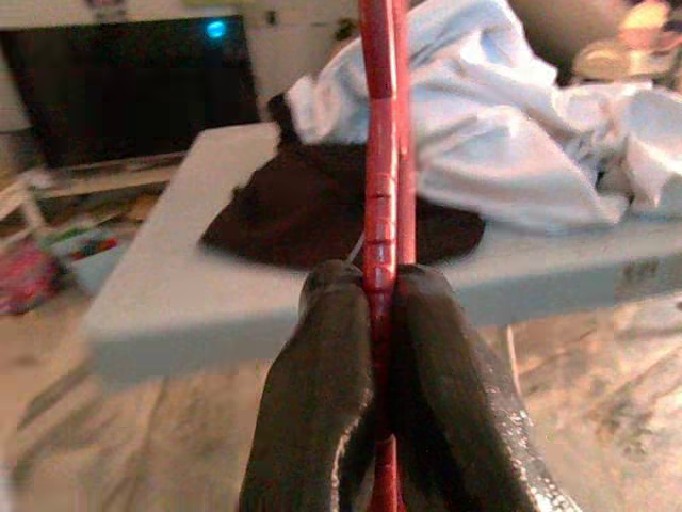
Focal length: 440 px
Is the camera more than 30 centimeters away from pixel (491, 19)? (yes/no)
Yes.
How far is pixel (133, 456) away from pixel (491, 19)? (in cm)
112.6
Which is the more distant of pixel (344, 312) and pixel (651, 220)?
pixel (651, 220)
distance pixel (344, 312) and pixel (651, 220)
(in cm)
34.3
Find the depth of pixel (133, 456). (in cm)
101.7
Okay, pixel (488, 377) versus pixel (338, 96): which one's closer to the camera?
pixel (488, 377)
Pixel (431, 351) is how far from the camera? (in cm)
6.4
